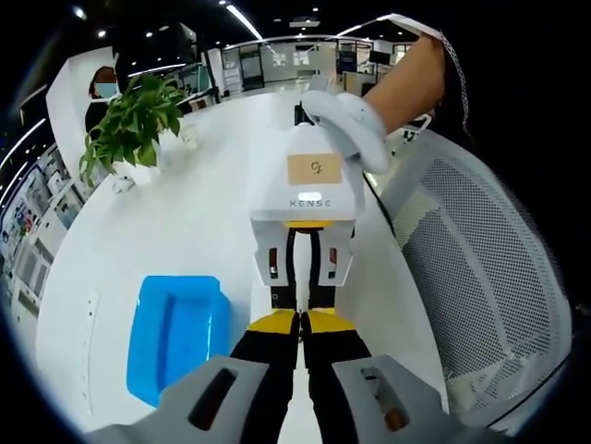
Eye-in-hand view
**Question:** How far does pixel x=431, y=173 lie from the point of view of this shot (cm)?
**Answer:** 24.4

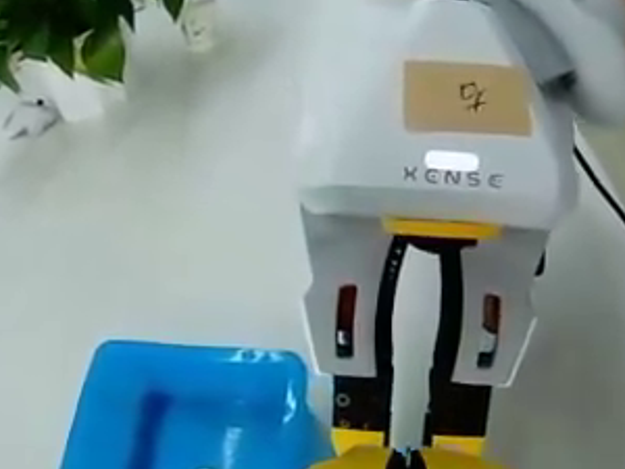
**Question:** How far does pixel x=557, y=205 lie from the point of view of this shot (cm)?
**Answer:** 7.8

